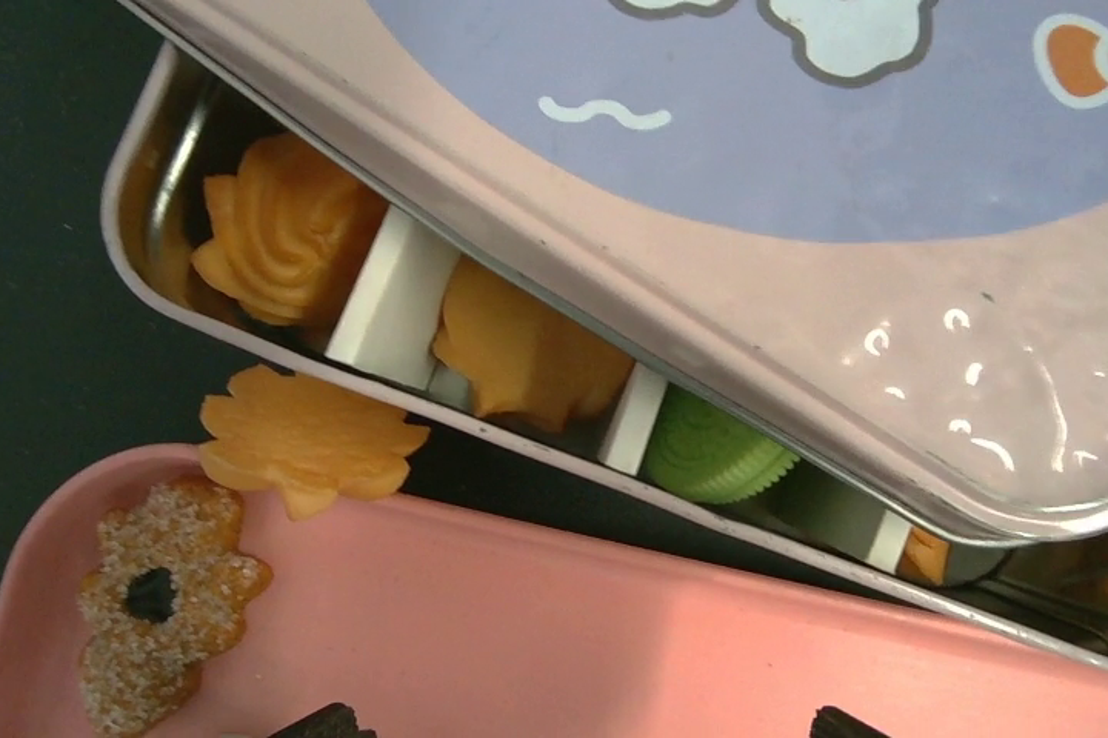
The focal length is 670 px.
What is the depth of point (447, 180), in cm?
8.4
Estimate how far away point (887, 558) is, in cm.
10.0
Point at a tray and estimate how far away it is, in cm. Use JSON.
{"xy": [485, 626], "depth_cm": 14.6}
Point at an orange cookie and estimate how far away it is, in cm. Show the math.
Pixel: (168, 592)
Edges: (89, 574), (232, 646)
Span in the image = √((232 - 89)² + (646 - 574)²) = 160 px
True span ≈ 3.5 cm
Depth = focal length × true span / span in the image = 670 × 3.5 / 160 = 14.7 cm
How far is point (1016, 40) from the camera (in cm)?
8.8
